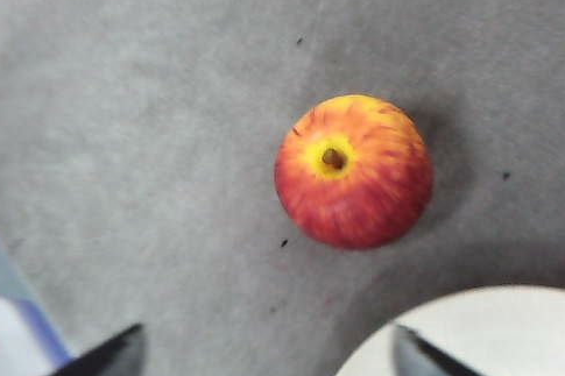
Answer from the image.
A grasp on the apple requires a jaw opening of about 6.8 cm.
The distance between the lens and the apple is 22.2 cm.
